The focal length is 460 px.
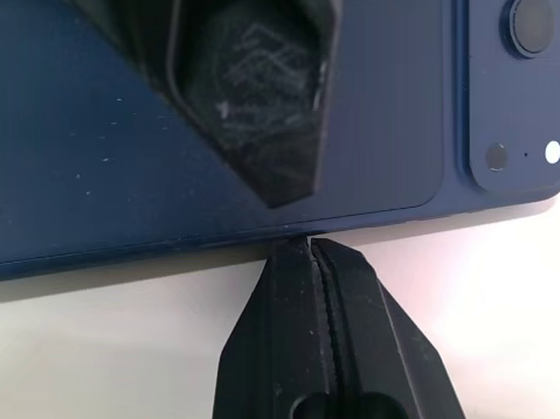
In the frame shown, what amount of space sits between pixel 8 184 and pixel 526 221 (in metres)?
0.142

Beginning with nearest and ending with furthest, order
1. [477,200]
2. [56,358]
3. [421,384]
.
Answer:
[421,384]
[56,358]
[477,200]

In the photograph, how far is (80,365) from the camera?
0.092 m

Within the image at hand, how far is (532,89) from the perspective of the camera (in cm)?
12.9

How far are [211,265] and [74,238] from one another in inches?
1.14

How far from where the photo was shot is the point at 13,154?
0.075 m

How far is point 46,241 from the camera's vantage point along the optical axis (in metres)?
0.077

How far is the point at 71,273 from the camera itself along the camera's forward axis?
8.8cm

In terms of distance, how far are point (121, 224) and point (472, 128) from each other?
3.49 inches

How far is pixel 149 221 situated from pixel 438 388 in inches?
2.14

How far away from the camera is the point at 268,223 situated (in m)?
0.092

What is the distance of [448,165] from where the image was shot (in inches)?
4.61

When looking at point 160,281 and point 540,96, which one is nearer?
point 160,281

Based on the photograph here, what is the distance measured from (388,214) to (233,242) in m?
0.040

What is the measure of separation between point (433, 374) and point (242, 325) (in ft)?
0.090

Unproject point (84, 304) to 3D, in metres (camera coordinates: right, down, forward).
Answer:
(-0.040, 0.020, 0.094)

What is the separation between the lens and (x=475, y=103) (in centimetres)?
11.8

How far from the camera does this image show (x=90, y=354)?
0.093 metres

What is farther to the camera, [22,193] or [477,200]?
[477,200]

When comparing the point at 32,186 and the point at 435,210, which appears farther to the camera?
the point at 435,210

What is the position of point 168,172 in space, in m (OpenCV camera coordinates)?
(-0.020, -0.007, 0.084)

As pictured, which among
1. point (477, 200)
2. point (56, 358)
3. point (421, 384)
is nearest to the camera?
point (421, 384)

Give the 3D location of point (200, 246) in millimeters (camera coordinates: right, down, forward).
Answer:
(-15, 7, 87)
